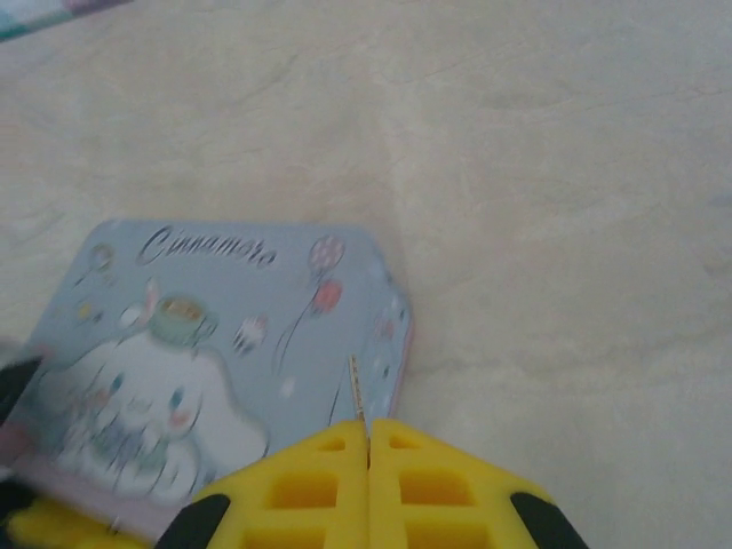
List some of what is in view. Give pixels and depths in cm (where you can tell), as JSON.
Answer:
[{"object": "tin", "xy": [229, 332], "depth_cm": 18.9}, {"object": "key", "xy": [357, 395]}]

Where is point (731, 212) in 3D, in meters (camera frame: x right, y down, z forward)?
(0.167, -0.029, 0.201)

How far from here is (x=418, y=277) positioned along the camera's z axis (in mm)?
249

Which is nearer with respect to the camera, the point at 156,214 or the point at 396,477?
the point at 396,477

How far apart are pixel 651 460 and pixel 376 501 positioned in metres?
0.176

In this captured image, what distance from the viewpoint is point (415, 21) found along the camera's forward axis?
305 mm

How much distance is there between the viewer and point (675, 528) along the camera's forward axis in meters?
0.176

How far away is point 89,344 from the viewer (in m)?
0.211

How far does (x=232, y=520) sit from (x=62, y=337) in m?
0.205

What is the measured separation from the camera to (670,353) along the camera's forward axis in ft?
0.634

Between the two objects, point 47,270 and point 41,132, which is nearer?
point 47,270

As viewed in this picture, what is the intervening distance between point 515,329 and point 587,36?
0.573ft

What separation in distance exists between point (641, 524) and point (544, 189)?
158 millimetres

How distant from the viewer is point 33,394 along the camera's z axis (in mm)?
208

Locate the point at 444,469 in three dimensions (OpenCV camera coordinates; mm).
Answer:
(13, 31, 71)

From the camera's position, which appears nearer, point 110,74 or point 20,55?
point 110,74

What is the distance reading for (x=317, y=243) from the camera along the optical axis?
0.189m

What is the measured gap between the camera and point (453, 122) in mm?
269
